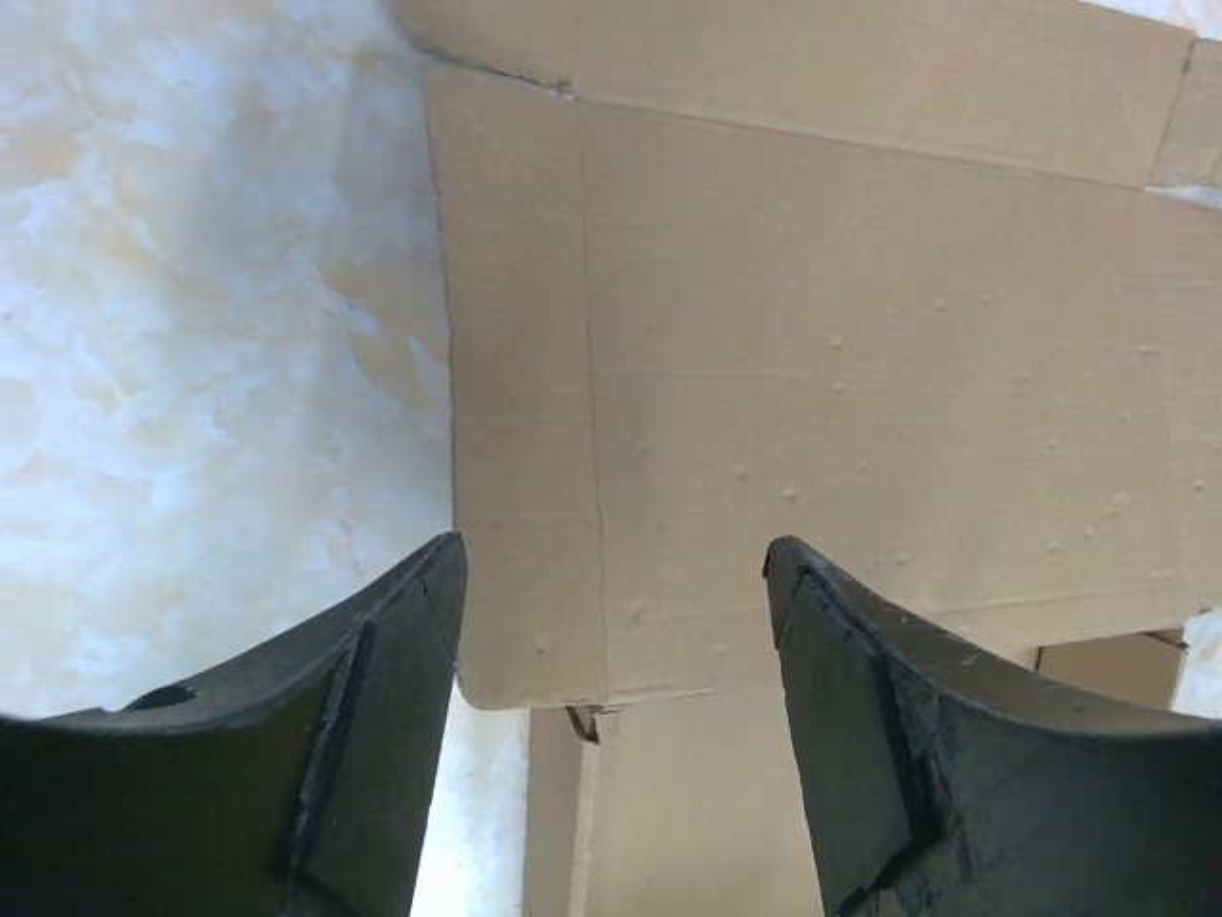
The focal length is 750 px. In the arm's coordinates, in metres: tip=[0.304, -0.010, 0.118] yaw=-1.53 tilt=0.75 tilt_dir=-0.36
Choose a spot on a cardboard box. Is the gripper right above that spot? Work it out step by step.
Cardboard box: at (829, 272)
Spot straight below the gripper: (556, 493)
Gap right in the image ≈ 0.106 m
Gap up in the image ≈ 0.062 m
Image right, in the arm's axes = (cos(yaw), sin(yaw)) = (cos(-1.53), sin(-1.53)) = (0.041, -0.999)
Image up, in the arm's axes = (-sin(yaw), cos(yaw)) = (0.999, 0.041)
Move = gap right × image right + gap up × image up = 0.106 × (0.041, -0.999) + 0.062 × (0.999, 0.041) = (0.066, -0.103) m
Goal = tip + move = (0.304, -0.010) + (0.066, -0.103) = (0.370, -0.113) m
Distance to move = √(0.066² + (-0.103)²) = 0.122 m
Lined up (within 0.02 m)? 0.122 ≥ 0.02, so no
